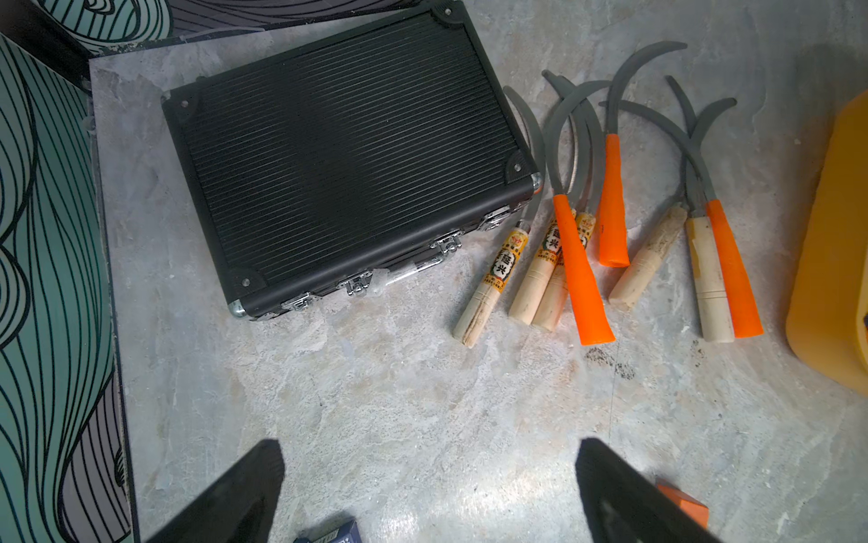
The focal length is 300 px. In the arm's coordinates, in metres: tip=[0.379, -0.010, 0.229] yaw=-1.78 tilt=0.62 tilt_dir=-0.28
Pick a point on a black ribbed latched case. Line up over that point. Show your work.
Black ribbed latched case: pixel (347, 164)
Where the gripper would land: (418, 363)
Offset right in the image ~ -0.065 m
Offset up in the image ~ 0.169 m
Image right, in the arm's axes = (cos(yaw), sin(yaw)) = (cos(-1.78), sin(-1.78)) = (-0.208, -0.978)
Image up, in the arm's axes = (-sin(yaw), cos(yaw)) = (0.978, -0.208)
Move = offset right * image right + offset up * image up = -0.065 * (-0.208, -0.978) + 0.169 * (0.978, -0.208) = (0.179, 0.028) m
Goal = tip + move = (0.379, -0.010) + (0.179, 0.028) = (0.558, 0.018) m
Length of the move = sqrt(0.179**2 + 0.028**2) = 0.181 m
Lined up before the move (within 0.02 m)? 0.181 >= 0.02, so no
